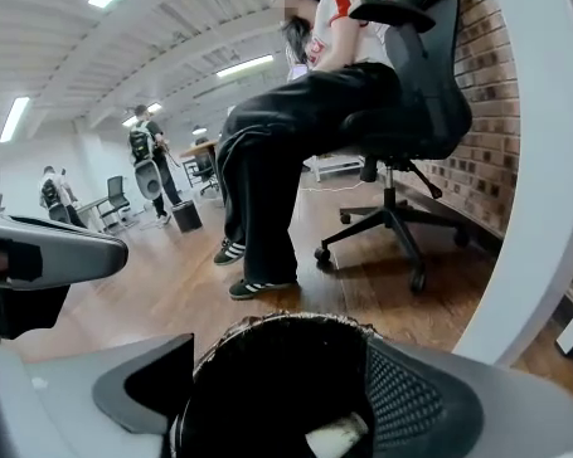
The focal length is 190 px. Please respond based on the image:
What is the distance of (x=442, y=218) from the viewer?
0.675 m

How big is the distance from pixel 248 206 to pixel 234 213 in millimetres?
74

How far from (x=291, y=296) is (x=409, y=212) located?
0.590m

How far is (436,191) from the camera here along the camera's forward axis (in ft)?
1.849

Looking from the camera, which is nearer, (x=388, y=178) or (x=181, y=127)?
(x=388, y=178)

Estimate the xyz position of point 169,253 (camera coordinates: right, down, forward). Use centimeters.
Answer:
(-84.5, 16.8, 122.0)

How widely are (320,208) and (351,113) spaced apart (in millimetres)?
931

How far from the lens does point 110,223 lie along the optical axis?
2891mm

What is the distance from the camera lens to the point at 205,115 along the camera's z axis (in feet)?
13.278

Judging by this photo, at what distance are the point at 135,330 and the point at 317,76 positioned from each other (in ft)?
3.490

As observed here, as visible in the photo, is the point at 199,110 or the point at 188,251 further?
the point at 199,110

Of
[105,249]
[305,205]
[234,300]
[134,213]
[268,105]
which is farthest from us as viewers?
[134,213]

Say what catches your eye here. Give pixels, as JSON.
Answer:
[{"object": "trash bin", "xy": [256, 323]}, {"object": "brick wall", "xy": [490, 120]}]

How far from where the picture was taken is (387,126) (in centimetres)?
42.2

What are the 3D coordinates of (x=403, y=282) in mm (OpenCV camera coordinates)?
(383, 168, 549)

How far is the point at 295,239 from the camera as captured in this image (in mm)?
991

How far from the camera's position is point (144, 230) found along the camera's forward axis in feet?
7.095

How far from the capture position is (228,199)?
584 mm
